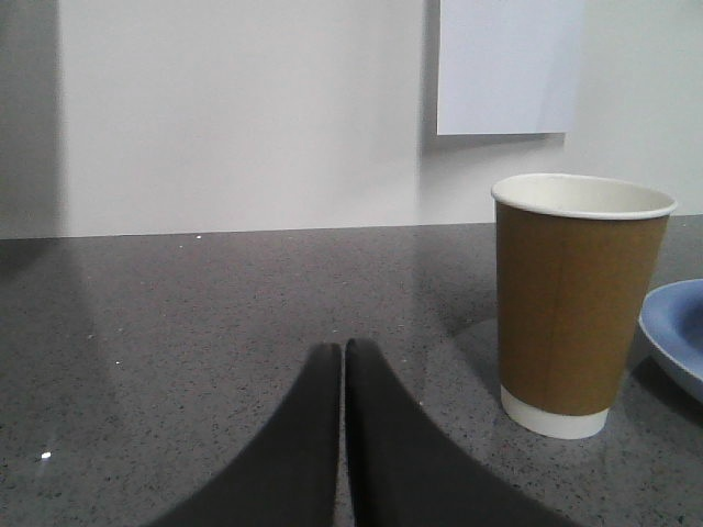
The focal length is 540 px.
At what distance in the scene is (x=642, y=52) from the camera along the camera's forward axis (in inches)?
25.90

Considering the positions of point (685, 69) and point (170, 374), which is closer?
point (170, 374)

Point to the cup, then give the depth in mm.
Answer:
[579,302], 262 mm

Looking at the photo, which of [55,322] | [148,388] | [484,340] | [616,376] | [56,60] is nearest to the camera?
[616,376]

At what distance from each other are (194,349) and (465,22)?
44.7 cm

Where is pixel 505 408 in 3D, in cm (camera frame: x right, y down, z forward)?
(9.8, 9.7, 31.9)

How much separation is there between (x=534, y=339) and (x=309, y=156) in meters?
0.44

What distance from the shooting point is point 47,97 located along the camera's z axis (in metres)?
0.62

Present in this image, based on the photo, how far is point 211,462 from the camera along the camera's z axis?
0.922 feet

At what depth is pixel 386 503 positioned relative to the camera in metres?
0.06

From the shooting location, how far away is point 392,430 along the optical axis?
0.266ft

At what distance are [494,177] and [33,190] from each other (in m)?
0.56

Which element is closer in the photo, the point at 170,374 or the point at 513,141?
the point at 170,374

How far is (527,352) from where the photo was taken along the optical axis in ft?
0.95

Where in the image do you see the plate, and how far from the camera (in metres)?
(676, 329), 0.391 metres

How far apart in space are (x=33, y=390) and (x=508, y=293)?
295 mm

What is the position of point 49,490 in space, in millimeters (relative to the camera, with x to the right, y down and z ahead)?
(-138, 119, 265)

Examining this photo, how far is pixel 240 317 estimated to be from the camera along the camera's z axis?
1.438ft

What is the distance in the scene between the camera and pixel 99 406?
328 millimetres
